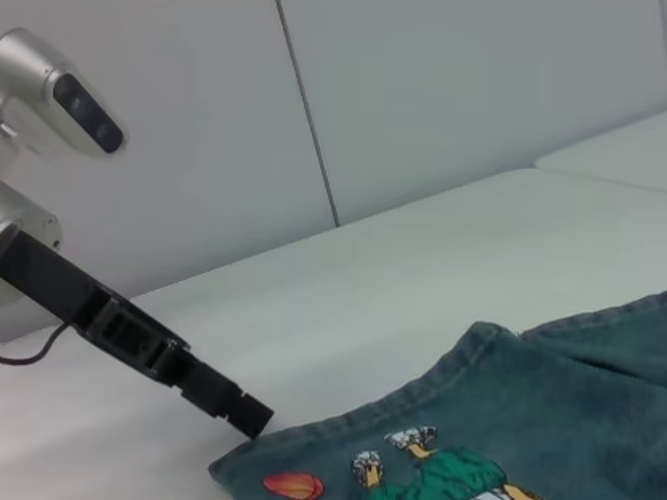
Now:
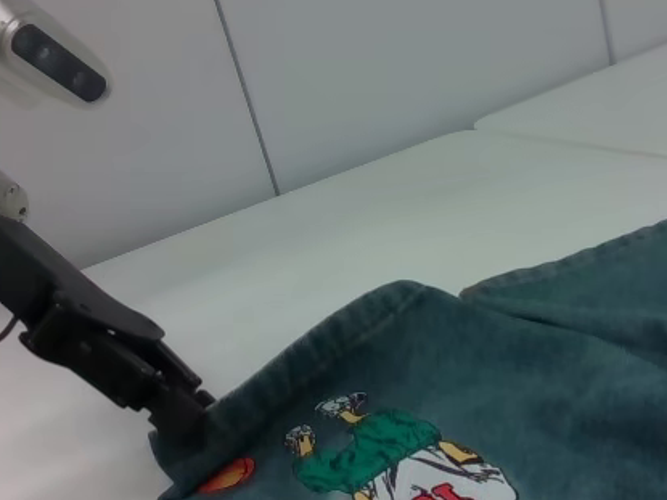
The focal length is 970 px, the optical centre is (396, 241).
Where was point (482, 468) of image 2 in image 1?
out of view
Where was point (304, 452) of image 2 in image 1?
[371, 483]
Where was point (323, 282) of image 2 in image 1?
[385, 315]
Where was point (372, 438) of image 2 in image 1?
[438, 475]
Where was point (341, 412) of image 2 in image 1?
[410, 444]
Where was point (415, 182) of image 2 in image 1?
[476, 218]
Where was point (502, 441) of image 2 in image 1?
[566, 488]
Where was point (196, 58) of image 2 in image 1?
[267, 89]
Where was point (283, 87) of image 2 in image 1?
[350, 119]
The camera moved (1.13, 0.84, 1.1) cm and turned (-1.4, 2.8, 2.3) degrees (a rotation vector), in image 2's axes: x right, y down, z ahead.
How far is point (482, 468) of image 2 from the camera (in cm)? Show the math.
In image 1: out of view, so can't triangulate
Depth by eye ≈ 39.2 cm
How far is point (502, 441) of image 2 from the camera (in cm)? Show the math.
In image 1: (566, 488)
Lens distortion: small
With the camera's turn undone = (566, 488) rotated by (1.4, -2.8, -2.3) degrees = (526, 455)
Shift in x = 526 - 502 = 24 px
Pixels from centre = 526 - 396 = 130 px
Depth = (focal length * move right - pixels from centre * move ahead) / shift = (970 * 1.13 - 130 * 1.1) / 24 = (1096.1 - 143) / 24 = 953.1 / 24 = 39.7 cm
